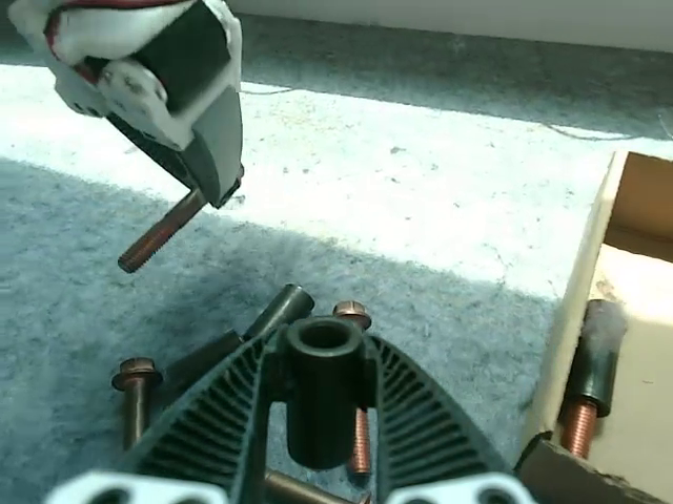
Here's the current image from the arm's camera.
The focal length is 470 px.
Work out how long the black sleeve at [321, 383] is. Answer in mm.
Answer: 40 mm
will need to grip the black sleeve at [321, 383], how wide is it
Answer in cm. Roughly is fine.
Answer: 2 cm
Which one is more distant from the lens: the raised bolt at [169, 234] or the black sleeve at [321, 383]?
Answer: The raised bolt
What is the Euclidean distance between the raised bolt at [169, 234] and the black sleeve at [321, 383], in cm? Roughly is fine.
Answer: 13 cm
